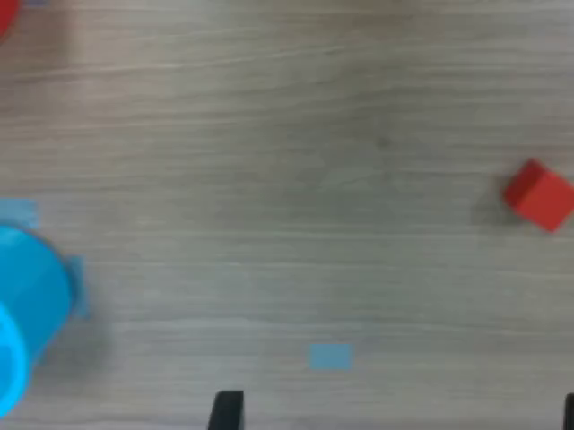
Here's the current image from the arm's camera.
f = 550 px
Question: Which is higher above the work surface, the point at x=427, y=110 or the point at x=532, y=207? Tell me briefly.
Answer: The point at x=532, y=207 is higher.

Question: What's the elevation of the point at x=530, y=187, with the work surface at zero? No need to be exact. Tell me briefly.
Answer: Its height is 21mm.

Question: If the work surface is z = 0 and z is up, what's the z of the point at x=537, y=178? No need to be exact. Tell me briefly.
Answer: Its height is 20mm.

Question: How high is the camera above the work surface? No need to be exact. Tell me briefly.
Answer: It's 300mm up.

